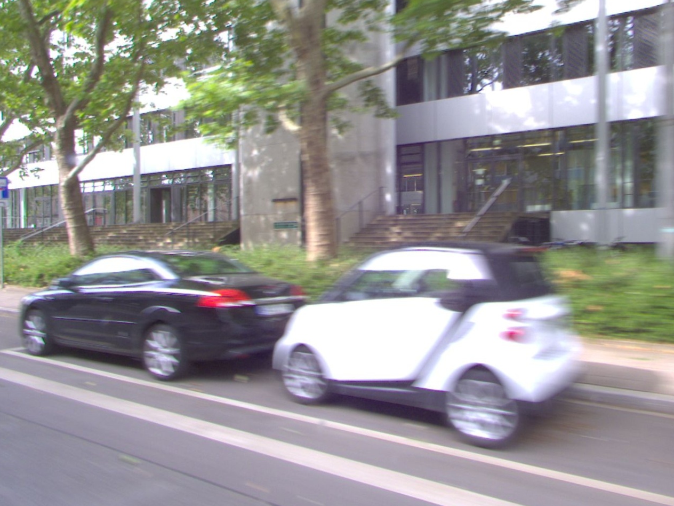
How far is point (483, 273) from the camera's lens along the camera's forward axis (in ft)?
13.4

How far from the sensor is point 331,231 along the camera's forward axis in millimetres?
10566

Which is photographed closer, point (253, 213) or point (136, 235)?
point (253, 213)

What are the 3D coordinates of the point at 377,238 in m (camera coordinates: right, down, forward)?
(1.40, -0.48, 17.46)

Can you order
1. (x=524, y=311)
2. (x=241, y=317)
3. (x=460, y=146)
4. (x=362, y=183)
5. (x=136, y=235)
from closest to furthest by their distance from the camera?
(x=524, y=311)
(x=241, y=317)
(x=362, y=183)
(x=460, y=146)
(x=136, y=235)

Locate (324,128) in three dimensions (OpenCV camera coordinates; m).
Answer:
(-0.22, -2.35, 10.28)

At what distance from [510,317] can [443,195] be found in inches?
784

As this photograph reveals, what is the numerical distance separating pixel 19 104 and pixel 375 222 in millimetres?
12638

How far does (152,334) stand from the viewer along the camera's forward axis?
247 inches

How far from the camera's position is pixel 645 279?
6976 mm

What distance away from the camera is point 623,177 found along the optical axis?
18.0 m

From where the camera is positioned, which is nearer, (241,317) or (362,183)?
(241,317)

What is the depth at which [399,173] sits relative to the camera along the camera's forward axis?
77.7 feet

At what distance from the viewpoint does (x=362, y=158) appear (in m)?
19.5

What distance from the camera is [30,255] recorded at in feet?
61.7

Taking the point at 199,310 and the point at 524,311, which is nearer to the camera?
the point at 524,311

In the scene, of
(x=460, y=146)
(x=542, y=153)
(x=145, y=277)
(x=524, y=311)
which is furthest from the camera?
(x=542, y=153)

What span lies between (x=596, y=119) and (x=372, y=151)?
841 cm

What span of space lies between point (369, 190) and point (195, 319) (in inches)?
560

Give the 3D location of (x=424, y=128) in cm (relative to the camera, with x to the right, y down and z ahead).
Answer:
(389, -530, 2267)

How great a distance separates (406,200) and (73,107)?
48.9 feet

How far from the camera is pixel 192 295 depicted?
605cm

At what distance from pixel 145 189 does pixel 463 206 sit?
879 inches
